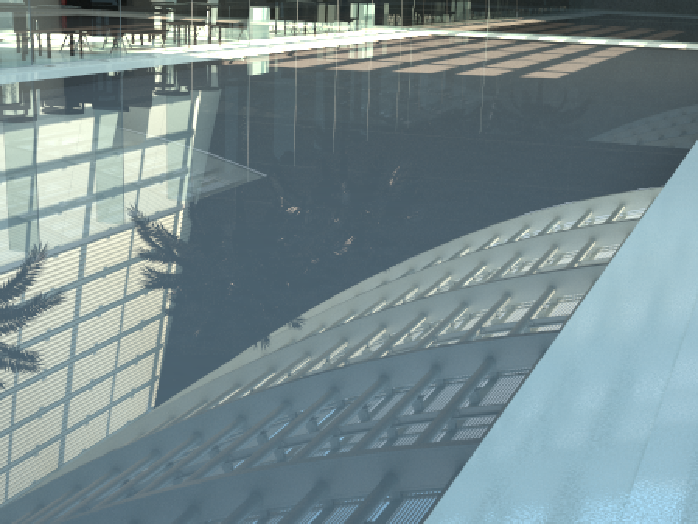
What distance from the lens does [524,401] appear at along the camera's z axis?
5167 mm

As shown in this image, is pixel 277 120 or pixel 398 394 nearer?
pixel 398 394

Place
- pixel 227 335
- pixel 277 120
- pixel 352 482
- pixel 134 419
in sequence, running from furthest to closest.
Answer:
1. pixel 277 120
2. pixel 227 335
3. pixel 134 419
4. pixel 352 482

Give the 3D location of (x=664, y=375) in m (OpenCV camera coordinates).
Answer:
(1.29, 0.46, 5.52)

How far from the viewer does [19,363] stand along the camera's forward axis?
544 cm

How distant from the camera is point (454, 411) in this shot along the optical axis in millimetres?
5032

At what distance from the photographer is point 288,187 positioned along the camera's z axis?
10.3 metres

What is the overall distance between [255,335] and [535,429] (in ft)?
5.37

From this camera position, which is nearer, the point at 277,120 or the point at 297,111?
the point at 277,120

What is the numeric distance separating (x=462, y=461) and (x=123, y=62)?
1834 centimetres

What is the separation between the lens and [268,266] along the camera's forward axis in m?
7.46

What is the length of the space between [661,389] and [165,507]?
2234mm

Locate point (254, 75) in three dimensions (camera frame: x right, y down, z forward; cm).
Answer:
(-141, -274, 2096)

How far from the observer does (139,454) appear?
444 cm

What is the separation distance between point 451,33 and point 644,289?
1274 inches

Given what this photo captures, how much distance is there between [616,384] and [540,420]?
0.60 metres

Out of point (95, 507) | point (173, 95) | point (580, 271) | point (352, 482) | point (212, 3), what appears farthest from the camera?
point (212, 3)

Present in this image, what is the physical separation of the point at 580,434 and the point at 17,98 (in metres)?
12.4

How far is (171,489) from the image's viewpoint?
414 centimetres

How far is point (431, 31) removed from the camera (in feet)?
129

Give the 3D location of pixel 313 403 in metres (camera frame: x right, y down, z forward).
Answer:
(-0.13, 0.53, 5.06)

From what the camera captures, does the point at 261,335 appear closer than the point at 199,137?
Yes

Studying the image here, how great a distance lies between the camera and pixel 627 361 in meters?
5.75
